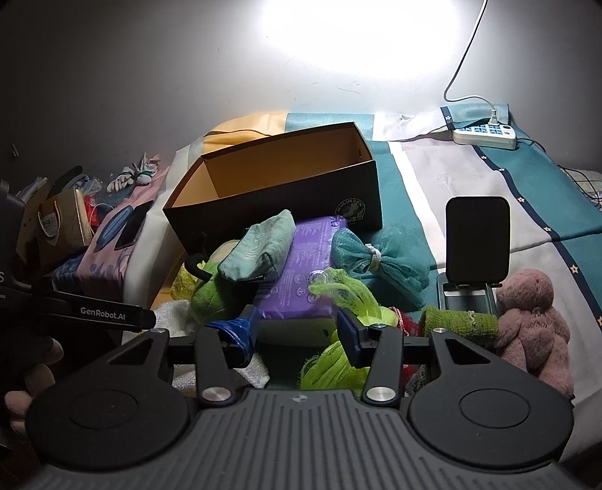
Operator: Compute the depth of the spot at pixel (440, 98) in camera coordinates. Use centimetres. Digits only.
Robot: 62.3
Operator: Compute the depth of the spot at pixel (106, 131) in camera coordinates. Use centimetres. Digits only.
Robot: 79.9
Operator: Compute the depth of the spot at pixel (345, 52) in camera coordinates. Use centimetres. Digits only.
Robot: 59.3
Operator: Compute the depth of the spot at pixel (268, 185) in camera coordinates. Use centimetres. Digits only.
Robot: 58.8
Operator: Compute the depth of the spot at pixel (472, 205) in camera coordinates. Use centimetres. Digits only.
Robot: 23.0
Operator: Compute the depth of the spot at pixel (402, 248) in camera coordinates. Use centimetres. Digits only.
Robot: 31.6
